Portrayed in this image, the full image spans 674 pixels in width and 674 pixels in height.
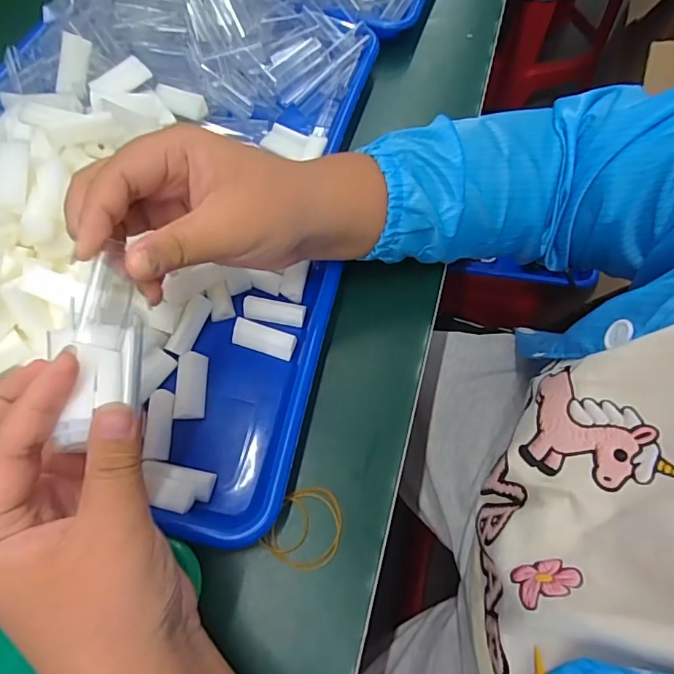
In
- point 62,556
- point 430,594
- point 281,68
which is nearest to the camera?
point 62,556

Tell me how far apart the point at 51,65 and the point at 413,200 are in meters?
0.348

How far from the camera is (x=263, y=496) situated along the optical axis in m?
0.312

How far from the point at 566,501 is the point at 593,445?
3.5cm

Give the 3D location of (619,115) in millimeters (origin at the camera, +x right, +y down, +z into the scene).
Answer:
(192, -151, 328)

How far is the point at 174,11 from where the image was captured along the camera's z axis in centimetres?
43.6

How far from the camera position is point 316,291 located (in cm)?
37.1

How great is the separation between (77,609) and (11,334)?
0.617 ft

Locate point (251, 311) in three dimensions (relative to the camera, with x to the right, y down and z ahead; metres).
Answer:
(-0.065, -0.019, 0.364)

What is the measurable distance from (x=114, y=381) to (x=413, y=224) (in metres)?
0.211

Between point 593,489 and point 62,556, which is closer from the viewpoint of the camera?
point 62,556

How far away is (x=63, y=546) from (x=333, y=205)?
222mm

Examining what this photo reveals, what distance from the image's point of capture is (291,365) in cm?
35.9

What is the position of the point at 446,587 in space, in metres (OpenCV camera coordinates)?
(0.147, 0.334, 0.644)

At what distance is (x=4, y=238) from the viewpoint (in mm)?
303

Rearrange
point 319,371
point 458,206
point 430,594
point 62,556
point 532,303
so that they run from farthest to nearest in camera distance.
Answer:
point 532,303, point 430,594, point 319,371, point 458,206, point 62,556

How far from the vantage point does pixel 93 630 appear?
188 millimetres

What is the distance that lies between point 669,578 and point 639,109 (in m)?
0.283

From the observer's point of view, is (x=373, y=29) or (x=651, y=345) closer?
(x=651, y=345)

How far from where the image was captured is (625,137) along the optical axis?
320 millimetres

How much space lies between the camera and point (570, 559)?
252 mm

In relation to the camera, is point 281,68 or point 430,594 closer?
point 281,68

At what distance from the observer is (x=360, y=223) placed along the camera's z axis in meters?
0.313
